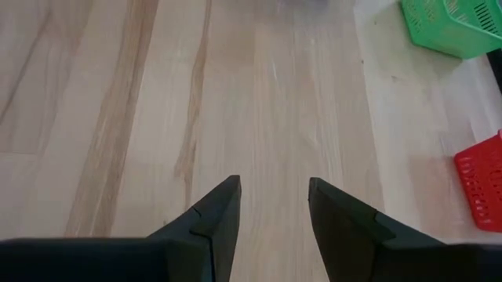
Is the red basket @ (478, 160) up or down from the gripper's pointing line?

down

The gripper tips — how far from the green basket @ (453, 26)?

366 mm

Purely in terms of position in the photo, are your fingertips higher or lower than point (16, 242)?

higher

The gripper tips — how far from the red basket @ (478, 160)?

299 mm

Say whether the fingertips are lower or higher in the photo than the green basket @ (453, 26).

lower

